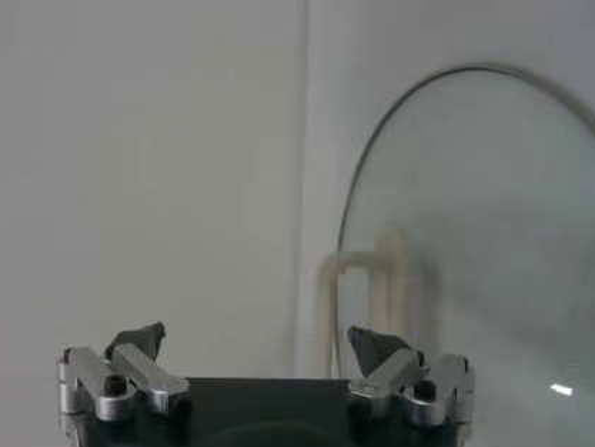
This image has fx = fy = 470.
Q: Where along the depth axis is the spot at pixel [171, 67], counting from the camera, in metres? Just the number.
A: 0.482
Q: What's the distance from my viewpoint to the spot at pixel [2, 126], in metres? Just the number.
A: 0.444
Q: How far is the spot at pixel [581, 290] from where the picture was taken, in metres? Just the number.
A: 0.183
